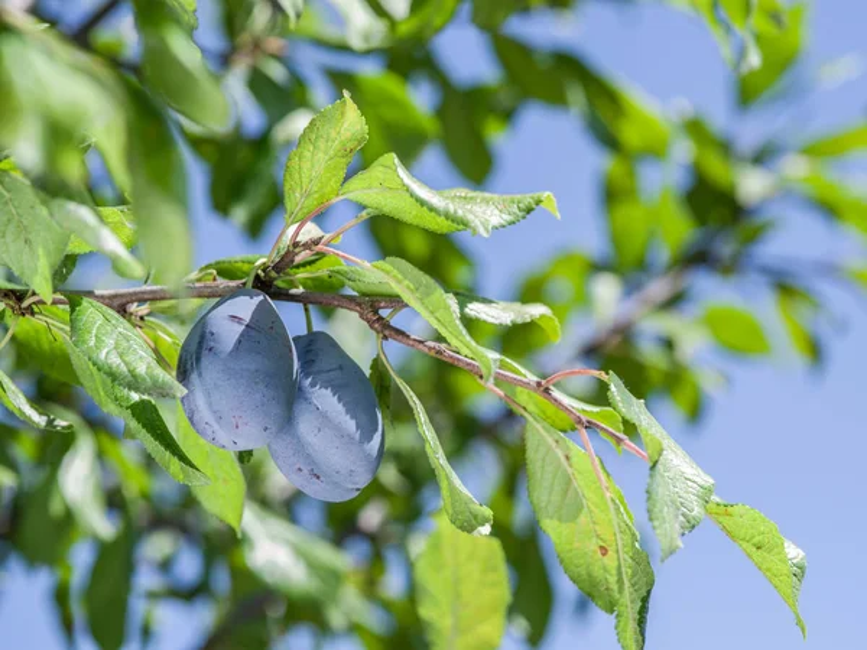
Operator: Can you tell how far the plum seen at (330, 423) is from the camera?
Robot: Roughly 40.0 cm from the viewpoint.
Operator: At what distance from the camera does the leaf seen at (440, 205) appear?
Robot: Somewhere near 37.2 cm.
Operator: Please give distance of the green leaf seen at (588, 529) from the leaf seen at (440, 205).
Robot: About 10.2 cm, straight-line.
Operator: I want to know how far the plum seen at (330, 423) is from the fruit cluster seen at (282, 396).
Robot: Around 1.5 cm, point to point.
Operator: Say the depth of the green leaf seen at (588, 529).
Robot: Somewhere near 42.1 cm.
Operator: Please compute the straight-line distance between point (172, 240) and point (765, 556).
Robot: Estimated: 19.1 cm.
